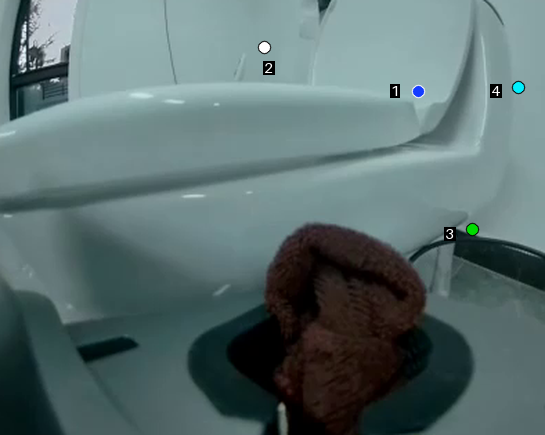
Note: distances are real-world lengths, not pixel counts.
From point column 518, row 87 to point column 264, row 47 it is 1662 mm.
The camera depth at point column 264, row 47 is 1327 mm.
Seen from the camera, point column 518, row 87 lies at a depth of 209 mm.
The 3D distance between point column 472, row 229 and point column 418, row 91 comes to 517 mm.
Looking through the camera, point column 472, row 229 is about 438 mm away.
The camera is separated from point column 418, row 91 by 188 mm.
